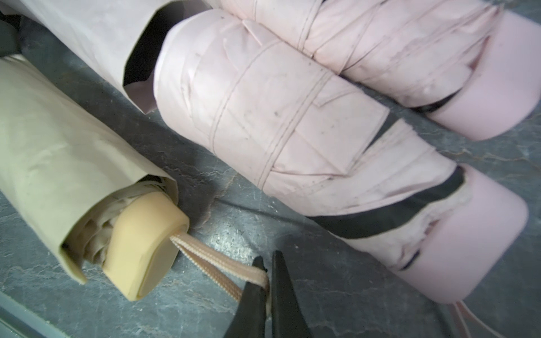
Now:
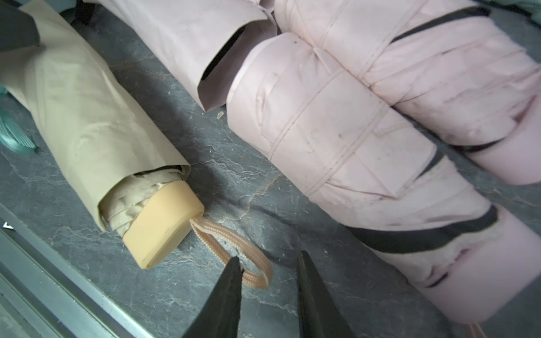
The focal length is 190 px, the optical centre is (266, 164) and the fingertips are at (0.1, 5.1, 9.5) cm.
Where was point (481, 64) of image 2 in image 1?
[425, 9]
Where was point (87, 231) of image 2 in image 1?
[39, 268]
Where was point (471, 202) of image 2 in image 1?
[432, 166]
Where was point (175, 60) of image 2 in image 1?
[96, 59]
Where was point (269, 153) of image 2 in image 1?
[210, 147]
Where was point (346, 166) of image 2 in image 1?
[288, 147]
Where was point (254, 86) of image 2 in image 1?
[177, 72]
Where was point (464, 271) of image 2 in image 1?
[437, 244]
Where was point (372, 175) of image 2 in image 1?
[317, 153]
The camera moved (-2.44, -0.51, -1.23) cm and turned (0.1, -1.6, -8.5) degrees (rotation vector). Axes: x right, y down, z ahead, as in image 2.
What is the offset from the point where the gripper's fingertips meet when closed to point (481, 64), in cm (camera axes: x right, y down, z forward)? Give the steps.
Same point in image 1: (425, 9)
Lens distortion: small
Corrected for the turn = (425, 9) rotated by (-0.1, 1.6, 8.5) degrees = (456, 32)
Disparity in y = 32 - 64 = -32 px
Pixels from centre = 32 - 164 = -132 px
Depth = (focal length * move down - pixels from centre * move ahead) / disparity = (190 * (-0.51) - (-132) * (-1.23)) / (-32) = (-96.9 - 162.36) / (-32) = -259.26 / (-32) = 8.1 cm
Right of the camera ≈ 9.2 cm
Down from the camera ≈ -4.0 cm
From the fingertips = (right, down, depth) - fingertips = (9.2, -4.0, 8.1) - (0.1, 5.1, 9.5) = (9.1, -9.1, -1.4) cm
Between the fingers? no
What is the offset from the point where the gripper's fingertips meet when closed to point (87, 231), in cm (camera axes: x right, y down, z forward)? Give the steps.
Same point in image 1: (39, 268)
Lens distortion: small
Corrected for the turn = (39, 268) rotated by (-0.1, 1.6, 8.5) degrees = (39, 232)
Disparity in x = 39 - 87 = -48 px
Pixels from centre = 39 - 266 = -227 px
Depth = (focal length * move right - pixels from centre * move ahead) / disparity = (190 * (-2.44) - (-227) * (-1.23)) / (-48) = (-463.6 - 279.21) / (-48) = -742.81 / (-48) = 15.5 cm
Right of the camera ≈ -14.7 cm
Down from the camera ≈ 5.2 cm
From the fingertips = (right, down, depth) - fingertips = (-14.7, 5.2, 15.5) - (0.1, 5.1, 9.5) = (-14.8, 0.1, 6.0) cm
Between the fingers? no
